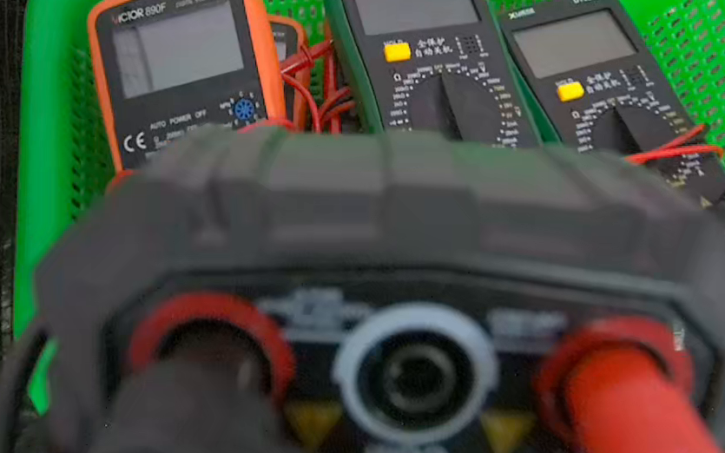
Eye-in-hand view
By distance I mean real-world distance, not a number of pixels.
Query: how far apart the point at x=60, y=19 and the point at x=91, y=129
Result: 2.0 in
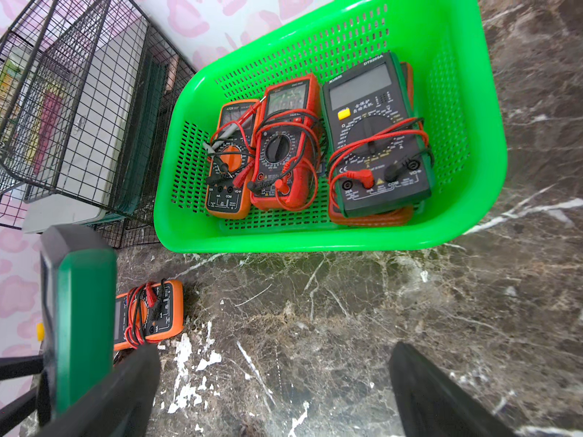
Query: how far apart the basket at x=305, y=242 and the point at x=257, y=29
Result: 14.4 in
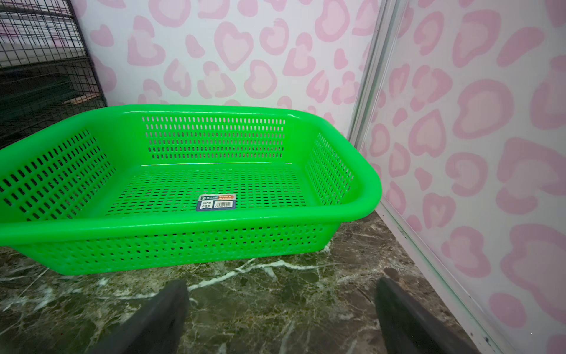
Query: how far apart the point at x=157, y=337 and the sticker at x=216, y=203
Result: 8.8 in
